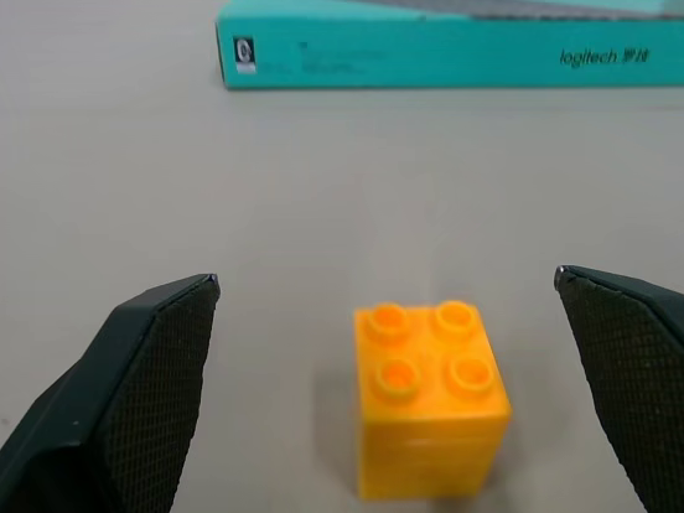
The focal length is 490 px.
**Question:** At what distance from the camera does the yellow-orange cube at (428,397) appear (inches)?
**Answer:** 4

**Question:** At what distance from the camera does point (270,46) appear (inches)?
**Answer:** 12

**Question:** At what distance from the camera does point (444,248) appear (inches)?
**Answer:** 7

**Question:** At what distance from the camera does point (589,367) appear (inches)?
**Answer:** 3

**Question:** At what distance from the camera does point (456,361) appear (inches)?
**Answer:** 4

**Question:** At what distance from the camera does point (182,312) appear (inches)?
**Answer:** 3

